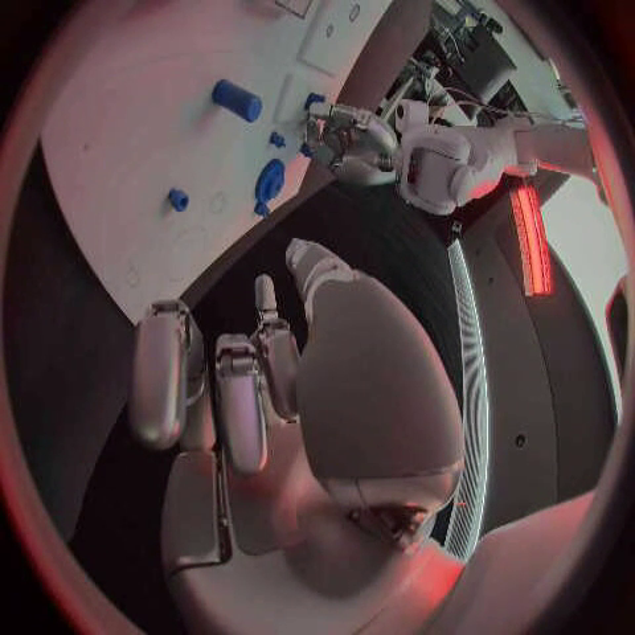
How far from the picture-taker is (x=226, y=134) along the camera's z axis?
4.72 inches

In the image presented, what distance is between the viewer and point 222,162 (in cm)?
14.1

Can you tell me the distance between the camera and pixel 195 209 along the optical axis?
0.15 meters

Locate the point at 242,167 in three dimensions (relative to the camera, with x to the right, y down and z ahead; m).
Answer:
(-0.082, -0.143, 0.174)

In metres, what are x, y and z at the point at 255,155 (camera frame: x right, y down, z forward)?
(-0.069, -0.160, 0.180)

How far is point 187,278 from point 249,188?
0.13 m

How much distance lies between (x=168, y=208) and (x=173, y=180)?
0.02 m

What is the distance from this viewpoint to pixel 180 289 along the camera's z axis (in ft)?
0.65

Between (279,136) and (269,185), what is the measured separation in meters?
0.07

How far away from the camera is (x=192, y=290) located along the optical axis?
0.813 feet

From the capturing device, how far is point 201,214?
0.534 feet

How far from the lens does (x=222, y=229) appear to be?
8.66 inches

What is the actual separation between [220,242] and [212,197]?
0.08m

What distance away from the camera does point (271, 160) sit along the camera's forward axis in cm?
21.6

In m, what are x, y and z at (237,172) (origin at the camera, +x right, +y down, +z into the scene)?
(-0.088, -0.136, 0.173)

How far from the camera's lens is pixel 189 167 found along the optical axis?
10.9cm

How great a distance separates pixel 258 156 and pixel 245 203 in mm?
61

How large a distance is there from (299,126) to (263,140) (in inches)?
3.10
